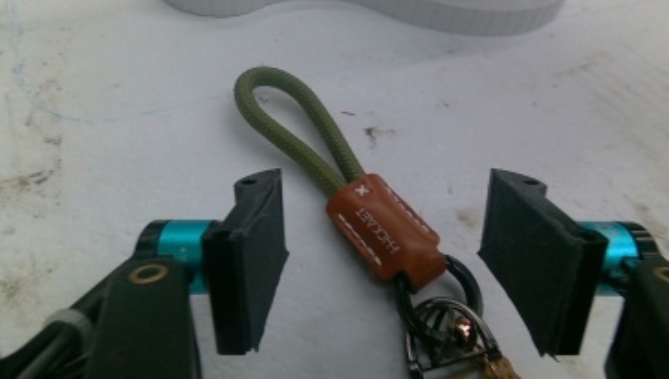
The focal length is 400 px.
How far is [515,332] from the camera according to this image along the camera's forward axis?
11.7 cm

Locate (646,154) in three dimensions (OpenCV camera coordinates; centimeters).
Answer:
(14.2, -1.6, 17.4)

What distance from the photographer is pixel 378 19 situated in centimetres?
20.9

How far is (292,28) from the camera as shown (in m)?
0.196

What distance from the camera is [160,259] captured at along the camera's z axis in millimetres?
71

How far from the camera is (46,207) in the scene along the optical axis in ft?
0.412

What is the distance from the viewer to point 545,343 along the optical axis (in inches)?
3.02

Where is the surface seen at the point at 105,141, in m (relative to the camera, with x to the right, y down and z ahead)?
(-0.081, -0.017, 0.143)

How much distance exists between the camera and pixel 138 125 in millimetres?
149

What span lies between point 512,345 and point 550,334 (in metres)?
0.045

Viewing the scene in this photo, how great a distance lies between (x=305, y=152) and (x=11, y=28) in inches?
5.57

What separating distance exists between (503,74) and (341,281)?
140 millimetres

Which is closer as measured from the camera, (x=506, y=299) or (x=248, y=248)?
(x=248, y=248)

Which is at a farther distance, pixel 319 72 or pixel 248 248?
pixel 319 72

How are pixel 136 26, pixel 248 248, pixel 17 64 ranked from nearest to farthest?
pixel 248 248, pixel 17 64, pixel 136 26

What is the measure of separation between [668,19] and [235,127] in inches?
11.80

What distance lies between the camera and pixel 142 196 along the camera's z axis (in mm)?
131

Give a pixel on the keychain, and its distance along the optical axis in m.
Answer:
[372, 229], 0.120 m
